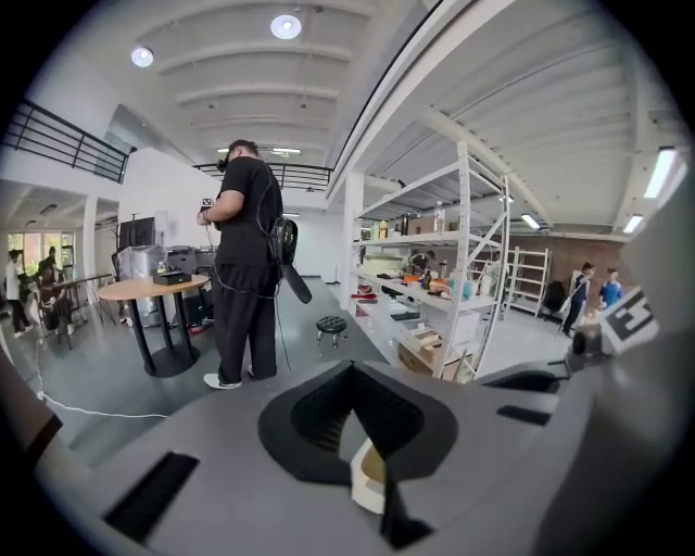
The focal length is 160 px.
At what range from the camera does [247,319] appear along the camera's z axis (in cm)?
82.9

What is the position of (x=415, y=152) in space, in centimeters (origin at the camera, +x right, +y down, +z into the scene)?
(94.8, -188.1, 198.3)

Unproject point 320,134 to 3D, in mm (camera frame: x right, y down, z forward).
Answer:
(-1143, -5514, 4966)

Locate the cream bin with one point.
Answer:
[368,479]

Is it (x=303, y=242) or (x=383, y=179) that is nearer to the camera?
(x=383, y=179)

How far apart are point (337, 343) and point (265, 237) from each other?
4.245 feet

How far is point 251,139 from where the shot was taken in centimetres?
464.0

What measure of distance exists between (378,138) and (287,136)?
589.1 cm

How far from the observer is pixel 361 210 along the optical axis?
248.0 cm

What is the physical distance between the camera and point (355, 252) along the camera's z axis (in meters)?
2.541

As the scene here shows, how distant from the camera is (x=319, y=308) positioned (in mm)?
2752

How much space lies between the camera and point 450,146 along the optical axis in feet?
5.440

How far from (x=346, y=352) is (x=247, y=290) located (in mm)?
1141

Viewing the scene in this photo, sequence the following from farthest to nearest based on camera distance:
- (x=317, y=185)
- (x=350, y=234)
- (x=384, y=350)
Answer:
(x=317, y=185)
(x=350, y=234)
(x=384, y=350)

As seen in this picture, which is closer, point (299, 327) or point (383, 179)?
point (299, 327)

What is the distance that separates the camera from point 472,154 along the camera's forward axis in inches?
65.30

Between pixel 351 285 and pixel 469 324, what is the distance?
1788 millimetres

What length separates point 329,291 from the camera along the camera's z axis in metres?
3.951
